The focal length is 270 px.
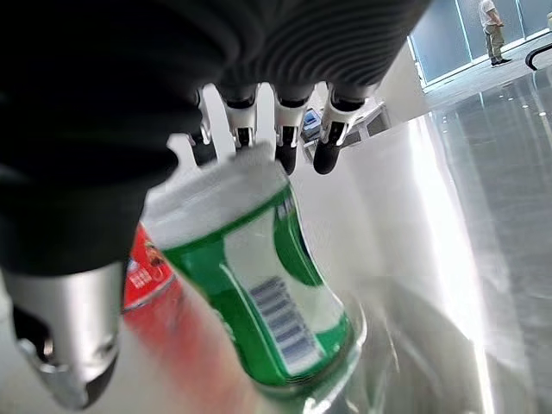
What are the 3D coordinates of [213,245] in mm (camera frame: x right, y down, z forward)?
(-17, 8, 91)

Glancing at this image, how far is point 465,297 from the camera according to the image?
15.4 cm

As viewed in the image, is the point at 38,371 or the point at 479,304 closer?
the point at 38,371

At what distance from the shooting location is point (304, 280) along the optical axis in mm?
112

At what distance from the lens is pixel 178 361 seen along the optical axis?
193 mm

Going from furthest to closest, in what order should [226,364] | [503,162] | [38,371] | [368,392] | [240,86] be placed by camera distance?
[503,162]
[226,364]
[368,392]
[240,86]
[38,371]

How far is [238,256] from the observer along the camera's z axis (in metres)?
0.10

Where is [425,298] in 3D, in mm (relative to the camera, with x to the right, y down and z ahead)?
(97, 47, 163)

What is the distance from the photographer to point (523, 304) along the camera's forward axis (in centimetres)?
13.6

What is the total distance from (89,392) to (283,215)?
2.81 inches

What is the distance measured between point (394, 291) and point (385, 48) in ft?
0.49

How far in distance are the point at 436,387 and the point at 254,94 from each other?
15.6 cm

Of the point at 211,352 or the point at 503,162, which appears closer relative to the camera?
the point at 211,352

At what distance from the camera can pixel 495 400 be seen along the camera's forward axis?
106mm

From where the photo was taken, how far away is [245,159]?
0.09 meters

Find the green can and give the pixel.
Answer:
(259, 288)

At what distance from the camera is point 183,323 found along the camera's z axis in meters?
0.23

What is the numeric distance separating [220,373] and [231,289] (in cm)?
9.6
